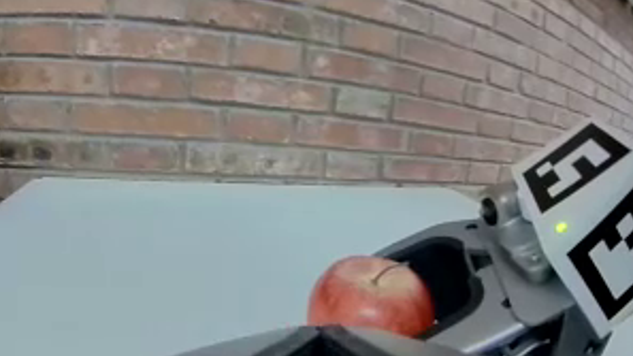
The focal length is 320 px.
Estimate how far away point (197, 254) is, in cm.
32.3
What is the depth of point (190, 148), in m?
0.49
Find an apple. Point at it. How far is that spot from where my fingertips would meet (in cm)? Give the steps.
Where the fingertips would meet: at (346, 329), depth ~ 11.0 cm
Apple: at (378, 293), depth ~ 16.8 cm
Forward = object depth - fingertip depth = 16.8 - 11.0 = 5.8 cm
Right of the fingertips ~ 2.1 cm
Down from the fingertips ~ 0.7 cm
Distance = sqrt(forward**2 + right**2 + down**2) = sqrt(5.8**2 + 2.1**2 + 0.7**2) = 6.2 cm
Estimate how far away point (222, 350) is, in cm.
9.0
